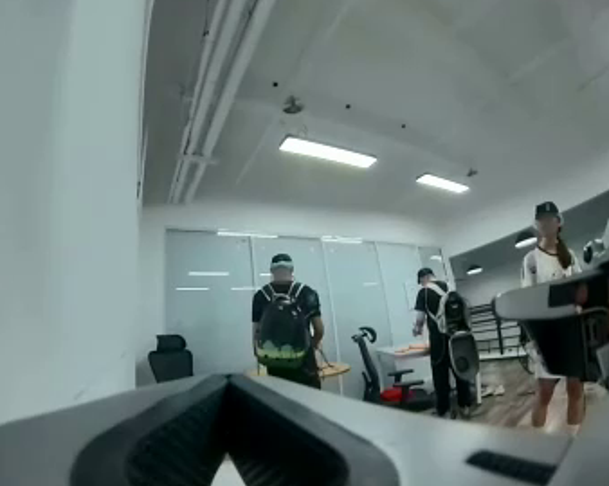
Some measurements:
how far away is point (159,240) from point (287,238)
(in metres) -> 1.635 metres
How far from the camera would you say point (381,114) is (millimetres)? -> 3626 millimetres
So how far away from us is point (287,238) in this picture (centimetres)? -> 360.0 centimetres
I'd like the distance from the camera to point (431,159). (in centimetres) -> 464.5 centimetres
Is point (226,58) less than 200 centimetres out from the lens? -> Yes
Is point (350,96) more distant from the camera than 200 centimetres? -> Yes
